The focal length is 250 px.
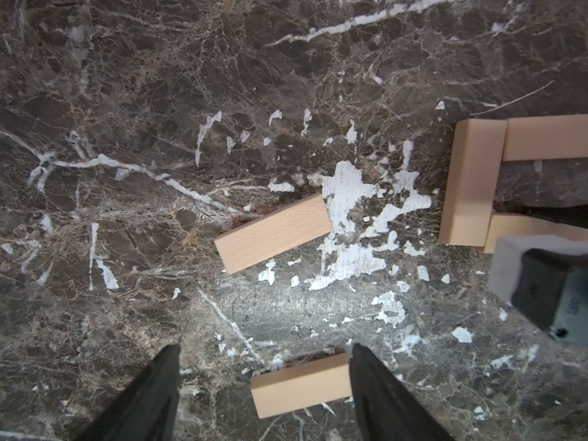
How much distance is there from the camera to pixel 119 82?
0.171m

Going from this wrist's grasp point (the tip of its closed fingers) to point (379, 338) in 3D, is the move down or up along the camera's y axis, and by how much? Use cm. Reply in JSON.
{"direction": "down", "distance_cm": 4.9}

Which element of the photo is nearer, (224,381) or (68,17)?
(68,17)

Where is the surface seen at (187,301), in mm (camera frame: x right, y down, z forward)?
(-92, 65, 203)

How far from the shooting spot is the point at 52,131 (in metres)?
0.169

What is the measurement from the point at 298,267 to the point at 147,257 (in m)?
0.128

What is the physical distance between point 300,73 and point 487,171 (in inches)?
6.21

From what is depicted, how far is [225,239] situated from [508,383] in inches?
11.52

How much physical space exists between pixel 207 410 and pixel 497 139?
0.320 metres

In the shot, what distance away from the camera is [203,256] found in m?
0.199

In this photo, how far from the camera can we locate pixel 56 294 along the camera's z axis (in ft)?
0.613

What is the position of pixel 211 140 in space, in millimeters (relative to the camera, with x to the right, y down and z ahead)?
(-65, -58, 186)

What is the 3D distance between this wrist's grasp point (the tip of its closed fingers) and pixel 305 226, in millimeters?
110

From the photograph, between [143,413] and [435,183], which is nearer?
[143,413]

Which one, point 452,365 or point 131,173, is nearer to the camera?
point 131,173

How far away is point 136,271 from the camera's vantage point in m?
0.194

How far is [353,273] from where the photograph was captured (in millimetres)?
220

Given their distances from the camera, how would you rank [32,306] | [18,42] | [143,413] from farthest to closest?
[32,306] → [18,42] → [143,413]

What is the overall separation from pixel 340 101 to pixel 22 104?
0.241 metres

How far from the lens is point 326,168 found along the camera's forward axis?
7.97 inches

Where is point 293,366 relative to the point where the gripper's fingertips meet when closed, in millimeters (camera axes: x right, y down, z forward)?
(10, 73, 129)

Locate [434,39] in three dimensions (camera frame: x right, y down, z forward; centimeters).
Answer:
(10.4, -12.7, 19.8)

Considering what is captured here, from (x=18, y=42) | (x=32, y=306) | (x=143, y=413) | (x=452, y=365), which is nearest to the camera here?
(x=143, y=413)

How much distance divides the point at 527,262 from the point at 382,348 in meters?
0.144

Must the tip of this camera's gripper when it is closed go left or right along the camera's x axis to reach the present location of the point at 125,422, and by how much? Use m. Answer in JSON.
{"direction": "left", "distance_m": 0.030}

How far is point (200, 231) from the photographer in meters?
0.196

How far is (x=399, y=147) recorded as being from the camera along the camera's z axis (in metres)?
0.208
